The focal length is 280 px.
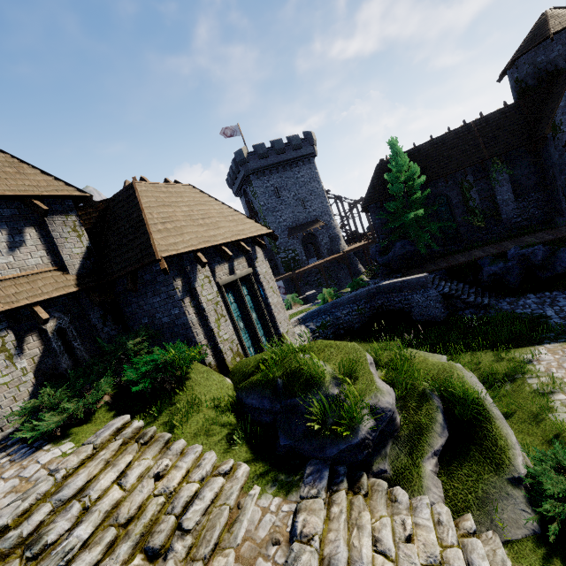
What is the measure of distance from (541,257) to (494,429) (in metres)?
14.7

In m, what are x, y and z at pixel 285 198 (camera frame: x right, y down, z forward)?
(0.30, -11.56, 38.75)

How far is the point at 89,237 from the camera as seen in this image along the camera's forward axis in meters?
10.3

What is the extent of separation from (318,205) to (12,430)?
38.3 metres

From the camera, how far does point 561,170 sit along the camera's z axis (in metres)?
17.4

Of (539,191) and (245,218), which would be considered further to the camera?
(539,191)

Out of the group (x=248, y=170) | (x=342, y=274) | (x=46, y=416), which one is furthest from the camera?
(x=342, y=274)

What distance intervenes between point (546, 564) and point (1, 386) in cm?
1151

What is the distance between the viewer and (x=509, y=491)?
17.0 feet

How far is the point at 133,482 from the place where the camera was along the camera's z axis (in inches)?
202

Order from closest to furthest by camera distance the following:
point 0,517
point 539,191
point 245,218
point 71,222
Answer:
1. point 0,517
2. point 71,222
3. point 245,218
4. point 539,191

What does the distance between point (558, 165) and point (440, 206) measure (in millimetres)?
7215

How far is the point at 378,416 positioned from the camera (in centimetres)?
587

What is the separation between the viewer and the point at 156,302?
30.6ft

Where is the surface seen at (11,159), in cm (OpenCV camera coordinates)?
(-857, -389, 892)

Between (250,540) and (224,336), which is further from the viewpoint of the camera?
(224,336)

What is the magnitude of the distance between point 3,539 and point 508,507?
8.15m

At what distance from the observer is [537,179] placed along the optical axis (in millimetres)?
20266

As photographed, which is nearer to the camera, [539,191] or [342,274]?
[539,191]

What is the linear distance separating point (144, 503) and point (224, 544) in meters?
1.56

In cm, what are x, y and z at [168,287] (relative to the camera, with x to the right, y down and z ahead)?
(-359, 15, 888)

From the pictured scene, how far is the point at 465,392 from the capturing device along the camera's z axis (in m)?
6.34

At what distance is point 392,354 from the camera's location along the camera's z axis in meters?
8.31
